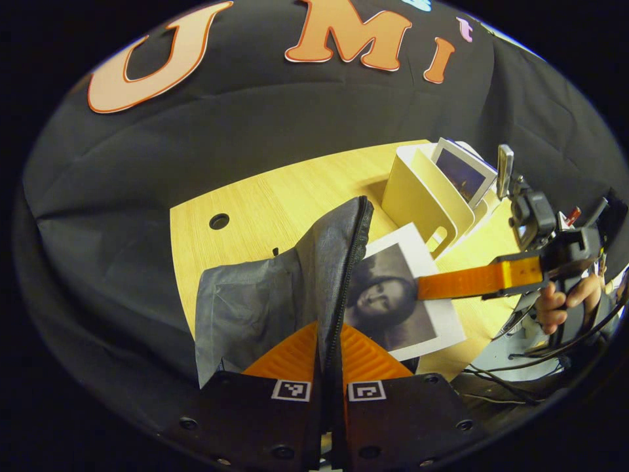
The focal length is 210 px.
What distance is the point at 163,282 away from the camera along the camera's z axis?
0.55 metres

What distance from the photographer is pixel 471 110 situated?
556 millimetres

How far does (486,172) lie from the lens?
32.0 cm

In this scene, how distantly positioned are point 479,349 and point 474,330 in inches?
2.48

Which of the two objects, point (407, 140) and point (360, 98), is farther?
point (407, 140)

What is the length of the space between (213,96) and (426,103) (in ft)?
2.30

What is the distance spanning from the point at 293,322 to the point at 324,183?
454 mm

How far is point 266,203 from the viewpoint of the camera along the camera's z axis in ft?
1.83

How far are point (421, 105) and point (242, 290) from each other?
2.855 feet

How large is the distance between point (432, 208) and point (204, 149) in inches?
22.12

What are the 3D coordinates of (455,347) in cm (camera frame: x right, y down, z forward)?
(30.4, 27.6, 32.0)

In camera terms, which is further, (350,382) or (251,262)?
(251,262)

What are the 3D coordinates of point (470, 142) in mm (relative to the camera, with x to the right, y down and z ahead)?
(801, -561, 759)

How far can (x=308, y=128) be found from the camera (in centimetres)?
55.7

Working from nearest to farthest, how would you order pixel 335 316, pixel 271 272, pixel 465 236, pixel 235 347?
pixel 335 316 < pixel 235 347 < pixel 271 272 < pixel 465 236

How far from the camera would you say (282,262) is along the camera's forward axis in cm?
41.8

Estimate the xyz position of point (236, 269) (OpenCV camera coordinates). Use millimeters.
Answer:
(-159, 75, 400)

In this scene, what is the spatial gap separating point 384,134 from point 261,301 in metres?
0.80

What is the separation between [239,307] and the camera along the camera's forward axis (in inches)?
13.80

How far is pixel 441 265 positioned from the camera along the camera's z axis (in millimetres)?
452

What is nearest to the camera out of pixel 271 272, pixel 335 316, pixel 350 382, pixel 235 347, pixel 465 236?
pixel 350 382

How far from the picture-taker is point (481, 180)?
340 mm

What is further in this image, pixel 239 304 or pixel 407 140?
pixel 407 140
